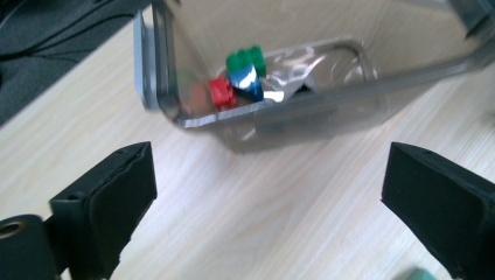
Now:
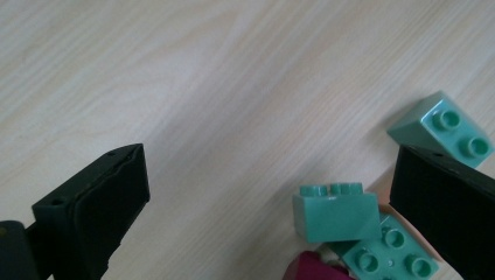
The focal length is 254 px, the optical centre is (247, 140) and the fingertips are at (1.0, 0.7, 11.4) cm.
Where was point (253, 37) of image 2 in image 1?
[304, 222]
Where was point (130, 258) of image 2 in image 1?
out of view
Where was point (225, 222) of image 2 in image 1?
out of view
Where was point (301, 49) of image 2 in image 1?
[334, 231]
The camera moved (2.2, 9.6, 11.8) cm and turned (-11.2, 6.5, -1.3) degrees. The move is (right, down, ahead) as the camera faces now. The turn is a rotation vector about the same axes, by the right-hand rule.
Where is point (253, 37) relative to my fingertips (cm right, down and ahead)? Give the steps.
Same point in image 1: (304, 222)
Lens distortion: small
Without the rotation = (304, 222) rotated by (11.2, -6.5, 1.3) degrees = (271, 170)
Parallax in y = 170 - 37 = 133 px
Pixels from centre = 170 - 140 = 30 px
Depth = (focal length * move down - pixels from centre * move ahead) / parallax = (254 * 9.6 - 30 * 11.8) / 133 = (2438.4 - 354) / 133 = 2084.4 / 133 = 15.7 cm
Right of the camera = (x - centre x) * depth / focal length = (253 - 247) * 15.7 / 254 = 0.4 cm
Down from the camera = (y - centre y) * depth / focal length = (37 - 140) * 15.7 / 254 = -6.4 cm
Offset = (right, down, depth) - fingertips = (0.4, -6.4, 15.7) - (1.0, 0.7, 11.4) = (-0.6, -7.1, 4.3) cm
Would closing now pinch that exact spot? no
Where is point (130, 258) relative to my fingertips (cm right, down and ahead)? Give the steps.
Same point in image 1: out of view, so can't triangulate
Depth ≈ 13.7 cm
Right of the camera = (x - centre x) * depth / focal length = (130 - 247) * 13.7 / 254 = -6.3 cm
Down from the camera = (y - centre y) * depth / focal length = (258 - 140) * 13.7 / 254 = 6.4 cm
Offset = (right, down, depth) - fingertips = (-6.3, 6.4, 13.7) - (1.0, 0.7, 11.4) = (-7.3, 5.7, 2.3) cm
Would closing now pinch that exact spot? no
